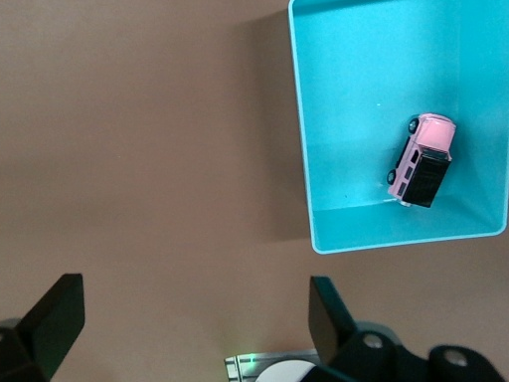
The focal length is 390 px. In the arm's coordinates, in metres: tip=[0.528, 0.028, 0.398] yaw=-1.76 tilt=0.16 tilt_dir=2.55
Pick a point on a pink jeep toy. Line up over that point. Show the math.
Pink jeep toy: at (422, 160)
Where the gripper would land: (233, 112)
Gap right in the picture ≈ 0.247 m
Gap up in the picture ≈ -0.049 m
Picture right, in the arm's axes = (cos(yaw), sin(yaw)) = (cos(-1.76), sin(-1.76)) = (-0.188, -0.982)
Picture up, in the arm's axes = (-sin(yaw), cos(yaw)) = (0.982, -0.188)
Move = gap right * picture right + gap up * picture up = 0.247 * (-0.188, -0.982) + (-0.049) * (0.982, -0.188) = (-0.095, -0.233) m
Goal = tip + move = (0.528, 0.028) + (-0.095, -0.233) = (0.433, -0.205) m
Distance to move = sqrt((-0.095)^2 + (-0.233)^2) = 0.252 m
Already lined up (within 0.02 m)? 0.252 >= 0.02, so no
